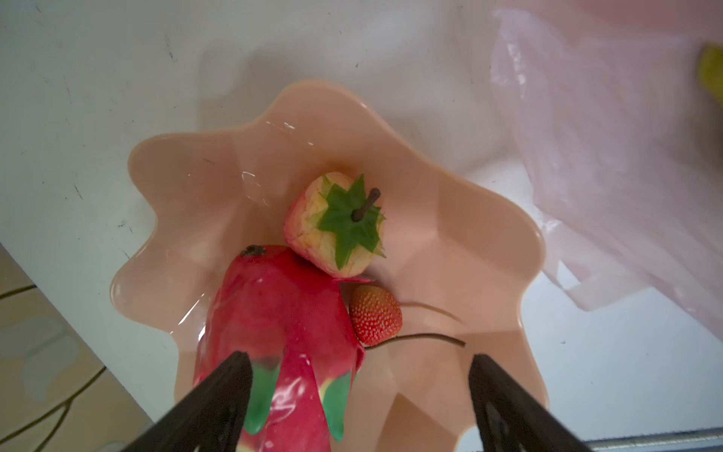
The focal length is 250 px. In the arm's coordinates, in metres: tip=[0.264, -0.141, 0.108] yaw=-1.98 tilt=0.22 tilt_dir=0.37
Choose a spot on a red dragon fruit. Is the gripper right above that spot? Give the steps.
Red dragon fruit: pixel (281, 313)
Where the gripper would land: (380, 258)
Gap right in the picture ~ -0.042 m
Gap up in the picture ~ 0.001 m
Picture right, in the arm's axes = (cos(yaw), sin(yaw)) = (cos(-1.98), sin(-1.98)) = (-0.398, -0.917)
Picture up, in the arm's axes = (-sin(yaw), cos(yaw)) = (0.917, -0.398)
Move = gap right * picture right + gap up * picture up = -0.042 * (-0.398, -0.917) + 0.001 * (0.917, -0.398) = (0.018, 0.038) m
Target = tip + move = (0.264, -0.141) + (0.018, 0.038) = (0.282, -0.103) m
Length of the move = sqrt(0.018**2 + 0.038**2) = 0.042 m
Lined up (within 0.02 m)? 0.042 >= 0.02, so no
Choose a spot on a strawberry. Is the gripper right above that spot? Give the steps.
Strawberry: pixel (374, 315)
Where the gripper would land: (380, 258)
Gap right in the picture ~ -0.002 m
Gap up in the picture ~ -0.026 m
Picture right, in the arm's axes = (cos(yaw), sin(yaw)) = (cos(-1.98), sin(-1.98)) = (-0.398, -0.917)
Picture up, in the arm's axes = (-sin(yaw), cos(yaw)) = (0.917, -0.398)
Move = gap right * picture right + gap up * picture up = -0.002 * (-0.398, -0.917) + (-0.026) * (0.917, -0.398) = (-0.023, 0.012) m
Target = tip + move = (0.264, -0.141) + (-0.023, 0.012) = (0.241, -0.129) m
Length of the move = sqrt((-0.023)**2 + 0.012**2) = 0.026 m
Lined up (within 0.02 m)? 0.026 >= 0.02, so no
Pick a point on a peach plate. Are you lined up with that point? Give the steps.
Peach plate: pixel (450, 243)
Where the gripper would land: (380, 258)
Gap right in the picture ~ 0.041 m
Gap up in the picture ~ 0.023 m
Picture right, in the arm's axes = (cos(yaw), sin(yaw)) = (cos(-1.98), sin(-1.98)) = (-0.398, -0.917)
Picture up, in the arm's axes = (-sin(yaw), cos(yaw)) = (0.917, -0.398)
Move = gap right * picture right + gap up * picture up = 0.041 * (-0.398, -0.917) + 0.023 * (0.917, -0.398) = (0.005, -0.047) m
Target = tip + move = (0.264, -0.141) + (0.005, -0.047) = (0.269, -0.188) m
Length of the move = sqrt(0.005**2 + (-0.047)**2) = 0.047 m
Lined up (within 0.02 m)? 0.047 >= 0.02, so no
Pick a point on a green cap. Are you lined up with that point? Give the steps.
Green cap: pixel (336, 223)
Where the gripper would land: (380, 258)
Gap right in the picture ~ -0.017 m
Gap up in the picture ~ 0.042 m
Picture right, in the arm's axes = (cos(yaw), sin(yaw)) = (cos(-1.98), sin(-1.98)) = (-0.398, -0.917)
Picture up, in the arm's axes = (-sin(yaw), cos(yaw)) = (0.917, -0.398)
Move = gap right * picture right + gap up * picture up = -0.017 * (-0.398, -0.917) + 0.042 * (0.917, -0.398) = (0.045, -0.001) m
Target = tip + move = (0.264, -0.141) + (0.045, -0.001) = (0.309, -0.142) m
Length of the move = sqrt(0.045**2 + (-0.001)**2) = 0.045 m
Lined up (within 0.02 m)? 0.045 >= 0.02, so no
